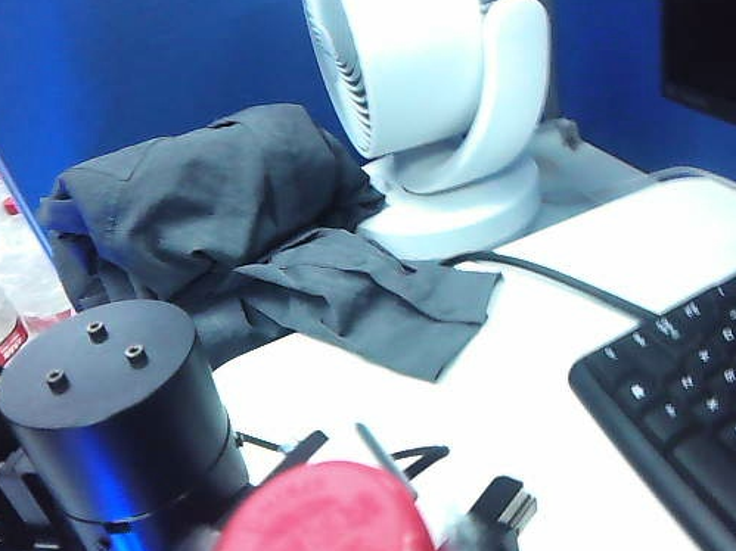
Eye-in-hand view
> The surface at 539,491 vs the surface at 587,336: is the first one nearer the camera?
Options: Yes | No
Yes
> The surface at 438,152 vs the white fan @ 426,68: is the first one nearer the camera?
Options: No | Yes
No
> The surface at 306,327 vs the surface at 180,3: is the first one nearer the camera?
Options: No | Yes
Yes
> what is distance of the surface at 313,374 to the camera
Options: 18.5 in | 10.7 in
18.5 in
> How far is the surface at 251,193 from where the picture was taken?
Options: 11.6 in | 20.3 in | 35.6 in
20.3 in
